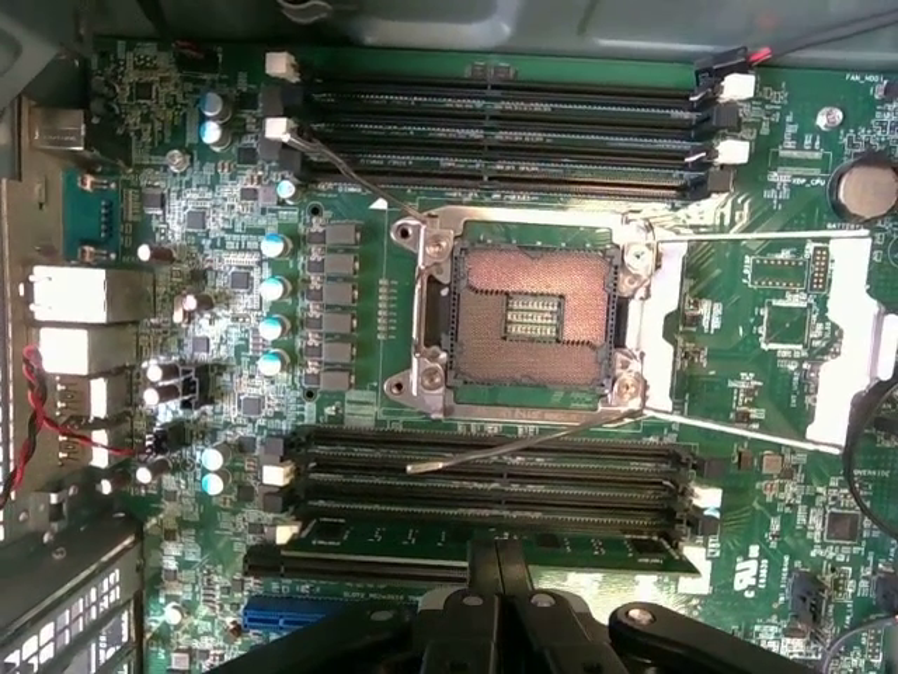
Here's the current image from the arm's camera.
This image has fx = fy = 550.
Input: Report the depth value at the ram @ (604, 542). In cm, please.
Output: That's 19.7 centimeters.
Input: Tell me the width of the open square chip socket @ (531, 316) in the real world. In cm, please.
Output: The open square chip socket @ (531, 316): about 8.7 centimeters.
Input: please estimate depth for the green motherboard @ (786, 351)
In cm, please.
Output: About 20.1 centimeters.
